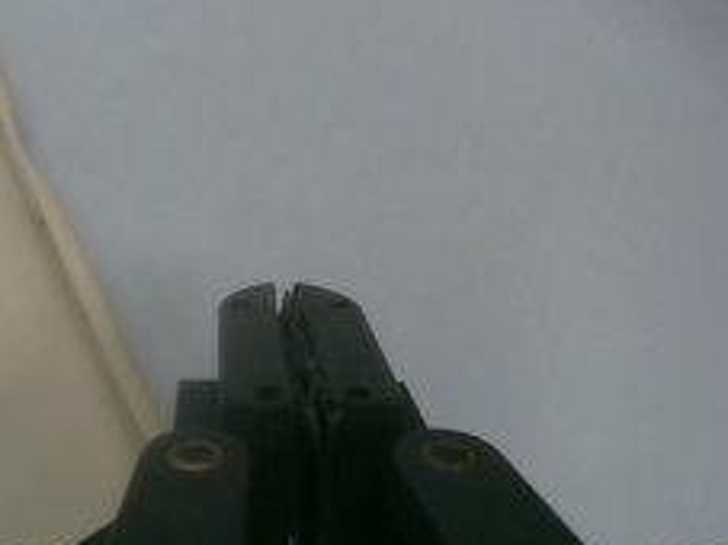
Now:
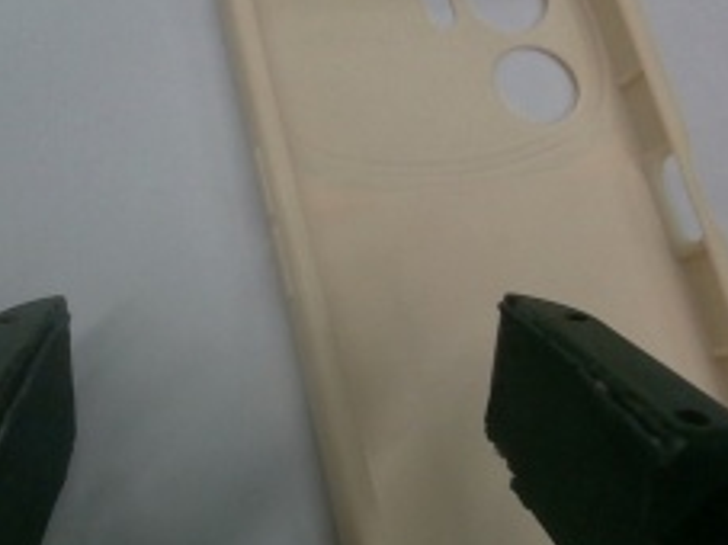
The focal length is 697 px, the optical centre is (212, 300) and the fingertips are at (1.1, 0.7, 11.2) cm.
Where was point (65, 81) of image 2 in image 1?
out of view
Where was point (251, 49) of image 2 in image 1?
out of view
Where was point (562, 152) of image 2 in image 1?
out of view
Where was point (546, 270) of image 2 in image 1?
out of view
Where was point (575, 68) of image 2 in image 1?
out of view
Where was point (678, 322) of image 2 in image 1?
[41, 290]
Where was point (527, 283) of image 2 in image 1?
out of view
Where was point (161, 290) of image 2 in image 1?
out of view
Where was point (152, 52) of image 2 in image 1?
out of view
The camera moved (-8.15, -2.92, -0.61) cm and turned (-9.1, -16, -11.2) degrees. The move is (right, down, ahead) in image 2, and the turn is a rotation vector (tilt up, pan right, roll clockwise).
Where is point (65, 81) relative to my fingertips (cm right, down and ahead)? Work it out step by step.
Same point in image 1: out of view, so can't triangulate
Depth: about 12.9 cm
Right of the camera = (x - centre x) * depth / focal length = (65 - 212) * 12.9 / 697 = -2.7 cm
Down from the camera = (y - centre y) * depth / focal length = (81 - 300) * 12.9 / 697 = -4.1 cm
From the fingertips = (right, down, depth) - fingertips = (-2.7, -4.1, 12.9) - (1.1, 0.7, 11.2) = (-3.8, -4.8, 1.7) cm
Between the fingers? no
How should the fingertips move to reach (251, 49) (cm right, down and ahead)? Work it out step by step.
Same point in image 1: out of view, so can't triangulate
Depth: about 13.2 cm
Right of the camera = (x - centre x) * depth / focal length = (251 - 212) * 13.2 / 697 = 0.7 cm
Down from the camera = (y - centre y) * depth / focal length = (49 - 300) * 13.2 / 697 = -4.8 cm
From the fingertips = (right, down, depth) - fingertips = (0.7, -4.8, 13.2) - (1.1, 0.7, 11.2) = (-0.4, -5.5, 2.0) cm
Between the fingers? no
